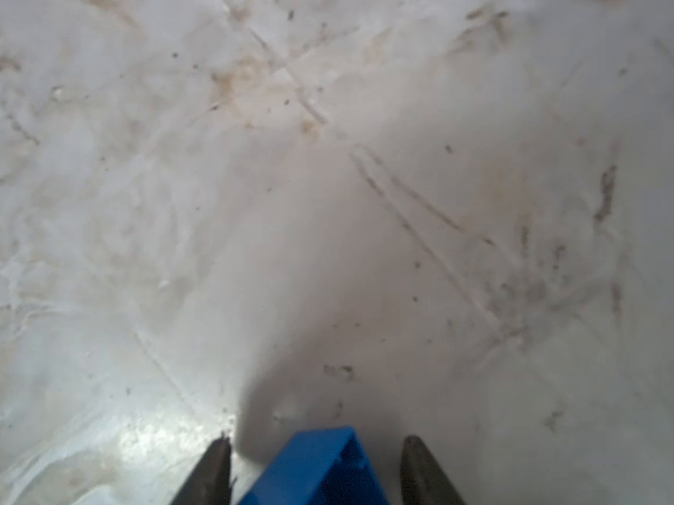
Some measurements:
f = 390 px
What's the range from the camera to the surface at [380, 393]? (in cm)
Around 9.8cm
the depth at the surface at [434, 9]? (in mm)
Around 88mm
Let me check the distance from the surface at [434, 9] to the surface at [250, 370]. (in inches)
Around 3.6in
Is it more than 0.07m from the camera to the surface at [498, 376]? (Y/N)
Y
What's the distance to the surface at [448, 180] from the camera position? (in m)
Around 0.092m
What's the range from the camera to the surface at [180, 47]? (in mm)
Around 92mm
